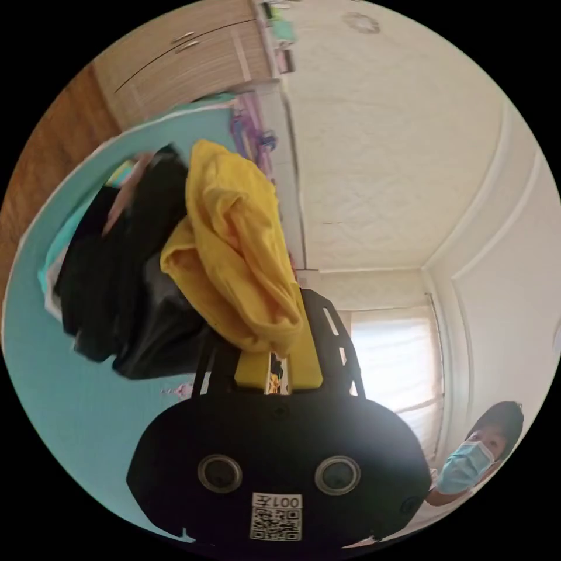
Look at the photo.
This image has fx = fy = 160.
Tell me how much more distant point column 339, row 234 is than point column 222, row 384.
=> 1.19 metres
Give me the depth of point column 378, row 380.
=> 1.27 metres
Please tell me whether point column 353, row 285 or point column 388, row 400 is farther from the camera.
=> point column 353, row 285
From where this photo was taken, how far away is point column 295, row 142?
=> 0.62 metres
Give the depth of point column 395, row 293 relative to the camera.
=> 1.62 metres
